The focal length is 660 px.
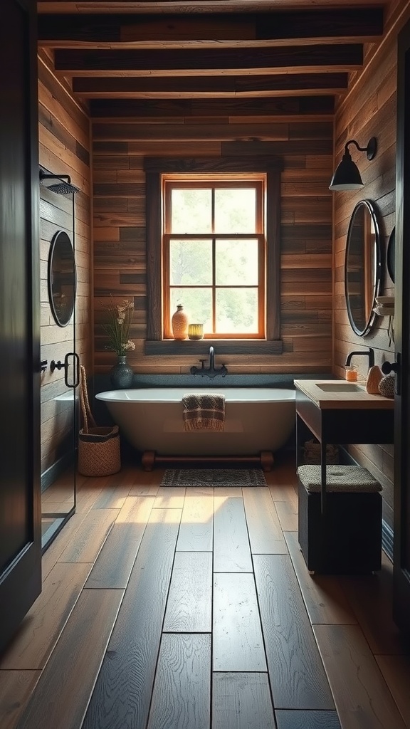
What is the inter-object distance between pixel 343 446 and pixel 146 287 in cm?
214

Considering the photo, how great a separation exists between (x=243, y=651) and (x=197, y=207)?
166 inches

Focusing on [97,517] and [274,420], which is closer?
[97,517]

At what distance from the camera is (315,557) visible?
3.03 meters

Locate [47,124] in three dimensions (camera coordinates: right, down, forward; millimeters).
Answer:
(-1038, -1581, 4332)

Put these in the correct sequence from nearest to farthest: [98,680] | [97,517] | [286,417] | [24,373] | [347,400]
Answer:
1. [98,680]
2. [24,373]
3. [347,400]
4. [97,517]
5. [286,417]

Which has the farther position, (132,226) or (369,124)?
(132,226)

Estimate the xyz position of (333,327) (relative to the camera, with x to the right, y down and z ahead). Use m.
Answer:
(1.10, -0.31, 5.63)

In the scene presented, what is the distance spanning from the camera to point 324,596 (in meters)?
2.81

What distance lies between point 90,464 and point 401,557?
291 cm

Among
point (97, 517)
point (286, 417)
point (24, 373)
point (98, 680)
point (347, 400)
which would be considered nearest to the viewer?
point (98, 680)

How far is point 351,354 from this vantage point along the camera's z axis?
13.6 ft

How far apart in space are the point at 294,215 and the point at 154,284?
1.33 metres

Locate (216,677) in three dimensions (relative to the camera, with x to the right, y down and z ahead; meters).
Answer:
(0.04, 1.02, 2.15)

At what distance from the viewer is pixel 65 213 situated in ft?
15.1

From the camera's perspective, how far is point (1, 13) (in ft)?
7.47

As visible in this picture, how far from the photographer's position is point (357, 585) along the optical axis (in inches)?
115

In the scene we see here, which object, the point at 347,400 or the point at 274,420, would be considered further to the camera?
the point at 274,420

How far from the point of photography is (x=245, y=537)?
3.57 meters

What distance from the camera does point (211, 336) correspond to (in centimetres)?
579

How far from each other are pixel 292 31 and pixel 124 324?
2.67m

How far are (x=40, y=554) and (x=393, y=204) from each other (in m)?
2.54

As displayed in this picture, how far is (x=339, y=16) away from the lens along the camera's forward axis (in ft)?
13.0
